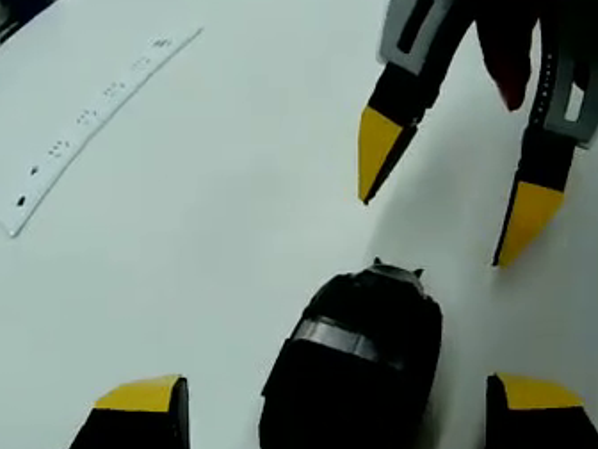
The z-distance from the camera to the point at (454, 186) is 21.7 cm.
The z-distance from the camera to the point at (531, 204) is 13.6 cm.
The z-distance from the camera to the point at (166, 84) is 32.4 cm.
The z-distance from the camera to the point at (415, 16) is 13.4 cm.
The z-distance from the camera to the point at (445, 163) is 22.8 cm.
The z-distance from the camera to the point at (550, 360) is 15.0 cm.
